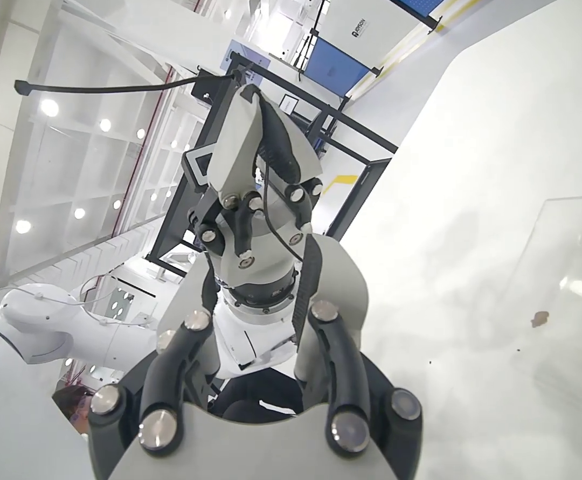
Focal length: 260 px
3D distance between point (129, 360) and point (48, 152)	3.53 m
3D distance between point (113, 130) and point (532, 370)	4.61 m
3D distance between point (304, 62) and point (43, 211)	4.25 m
estimated depth of point (113, 130)	3.47 m
depth reading for point (43, 211)	2.88 m
